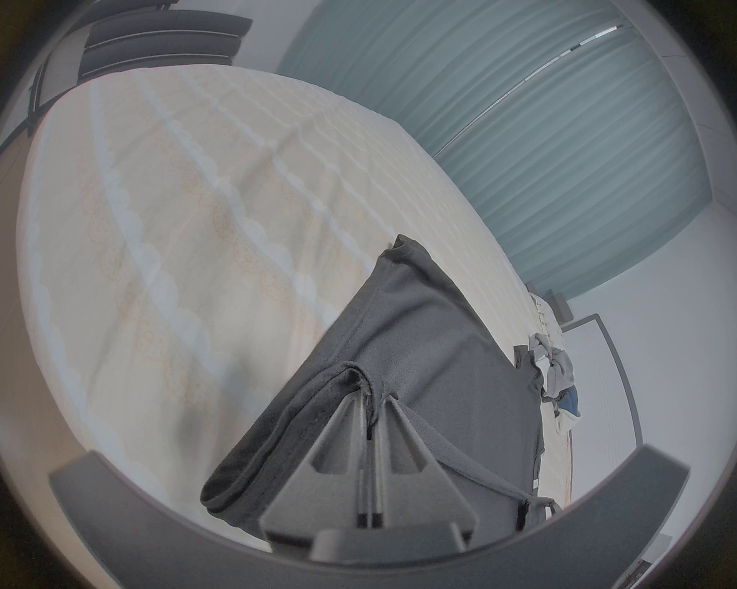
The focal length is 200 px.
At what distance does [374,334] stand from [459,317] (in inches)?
5.98

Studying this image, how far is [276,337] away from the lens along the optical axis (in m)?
0.112

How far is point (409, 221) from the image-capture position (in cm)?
30.7

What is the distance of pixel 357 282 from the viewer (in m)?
0.176

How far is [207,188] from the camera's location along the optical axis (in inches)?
4.52

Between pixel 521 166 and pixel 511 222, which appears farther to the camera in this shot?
pixel 511 222

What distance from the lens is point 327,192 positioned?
20.5cm

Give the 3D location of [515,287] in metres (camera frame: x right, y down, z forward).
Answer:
(0.682, -0.031, 0.796)

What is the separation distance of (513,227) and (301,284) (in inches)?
67.29

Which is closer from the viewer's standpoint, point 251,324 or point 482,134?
point 251,324

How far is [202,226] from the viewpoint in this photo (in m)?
0.105

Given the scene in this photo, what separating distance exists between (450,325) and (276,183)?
0.240 meters

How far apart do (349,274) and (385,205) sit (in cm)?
15.9

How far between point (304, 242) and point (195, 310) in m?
0.096

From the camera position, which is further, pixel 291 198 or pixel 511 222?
pixel 511 222

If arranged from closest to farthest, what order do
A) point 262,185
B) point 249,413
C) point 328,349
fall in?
point 249,413 → point 328,349 → point 262,185

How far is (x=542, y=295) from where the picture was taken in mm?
1501

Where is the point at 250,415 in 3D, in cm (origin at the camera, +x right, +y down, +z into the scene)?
(-6.1, 6.3, 8.5)

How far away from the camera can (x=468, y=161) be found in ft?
3.786

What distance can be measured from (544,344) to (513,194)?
1.163 m

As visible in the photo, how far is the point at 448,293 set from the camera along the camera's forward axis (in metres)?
0.244

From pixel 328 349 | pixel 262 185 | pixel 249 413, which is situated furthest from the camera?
pixel 262 185

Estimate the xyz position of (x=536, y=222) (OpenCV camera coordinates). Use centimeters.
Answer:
(127.0, -54.5, 117.0)
